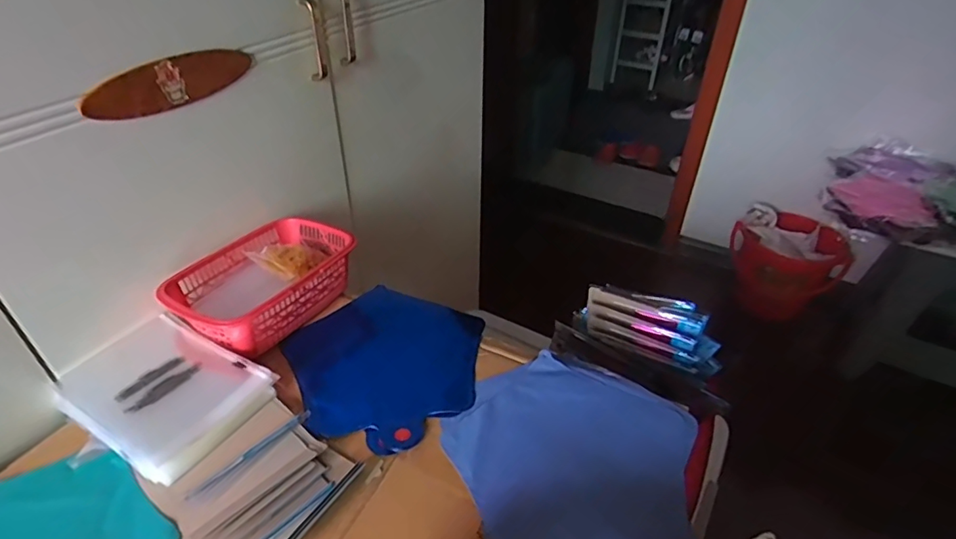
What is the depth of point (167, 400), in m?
0.53
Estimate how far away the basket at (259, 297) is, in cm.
66.2
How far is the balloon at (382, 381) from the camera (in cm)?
61.9
